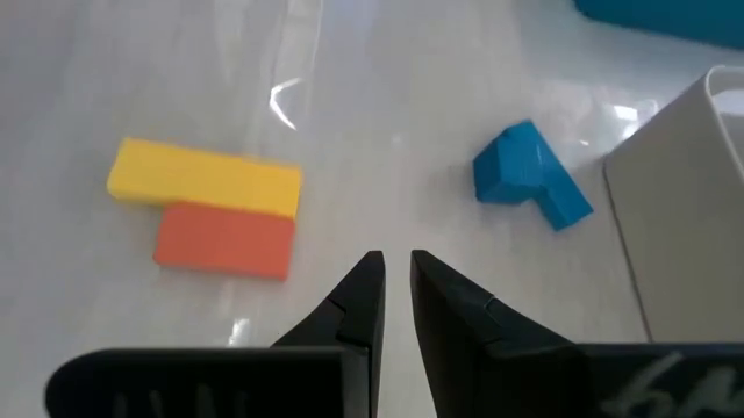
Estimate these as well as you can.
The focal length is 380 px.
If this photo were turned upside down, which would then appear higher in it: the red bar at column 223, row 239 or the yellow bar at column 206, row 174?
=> The red bar.
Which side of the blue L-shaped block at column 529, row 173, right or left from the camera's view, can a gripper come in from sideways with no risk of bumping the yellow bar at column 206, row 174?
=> Right.
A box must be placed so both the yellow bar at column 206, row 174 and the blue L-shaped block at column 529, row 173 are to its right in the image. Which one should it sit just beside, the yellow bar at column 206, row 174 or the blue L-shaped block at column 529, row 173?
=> The yellow bar.
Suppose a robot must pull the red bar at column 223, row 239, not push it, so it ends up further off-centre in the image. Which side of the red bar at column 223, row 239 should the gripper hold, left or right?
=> Left.
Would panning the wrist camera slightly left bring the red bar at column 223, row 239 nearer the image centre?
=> Yes.
